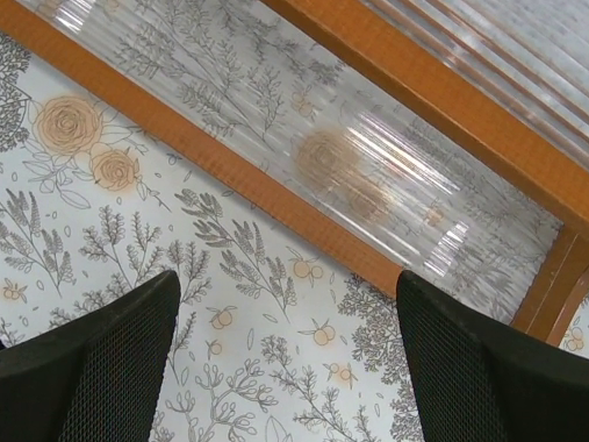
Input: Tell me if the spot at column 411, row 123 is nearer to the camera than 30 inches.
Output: Yep
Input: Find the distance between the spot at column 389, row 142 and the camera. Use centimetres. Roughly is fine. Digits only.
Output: 33
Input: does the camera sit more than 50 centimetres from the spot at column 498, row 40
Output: Nope
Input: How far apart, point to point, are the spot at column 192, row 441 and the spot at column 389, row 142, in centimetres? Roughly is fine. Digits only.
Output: 24
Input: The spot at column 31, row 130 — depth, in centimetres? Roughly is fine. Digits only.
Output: 29
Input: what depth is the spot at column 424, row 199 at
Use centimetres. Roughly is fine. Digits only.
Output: 33
